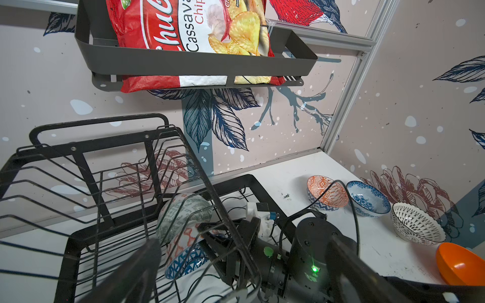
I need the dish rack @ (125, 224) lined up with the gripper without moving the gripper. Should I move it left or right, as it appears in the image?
right
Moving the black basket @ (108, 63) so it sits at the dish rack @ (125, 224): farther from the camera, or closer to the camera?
farther
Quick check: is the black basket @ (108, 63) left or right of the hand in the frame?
left
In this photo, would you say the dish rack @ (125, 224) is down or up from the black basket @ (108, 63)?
down
